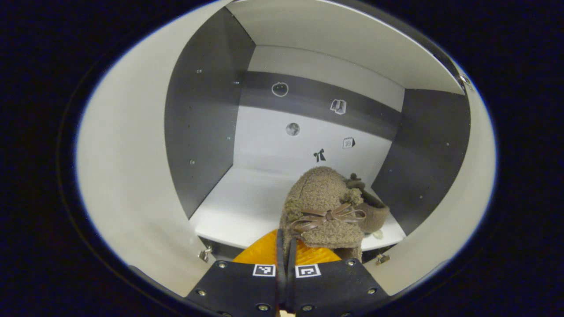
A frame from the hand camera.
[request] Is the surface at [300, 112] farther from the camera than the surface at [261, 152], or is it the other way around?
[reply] The surface at [261, 152].
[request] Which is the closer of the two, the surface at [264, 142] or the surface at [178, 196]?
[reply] The surface at [178, 196].
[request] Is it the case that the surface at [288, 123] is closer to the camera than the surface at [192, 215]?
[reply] No.
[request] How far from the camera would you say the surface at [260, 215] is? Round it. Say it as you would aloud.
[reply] Twenty-eight centimetres.
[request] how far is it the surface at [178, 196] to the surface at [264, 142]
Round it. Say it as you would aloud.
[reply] Twenty-nine centimetres.
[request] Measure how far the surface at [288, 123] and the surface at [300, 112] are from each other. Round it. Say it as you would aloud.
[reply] Five centimetres.
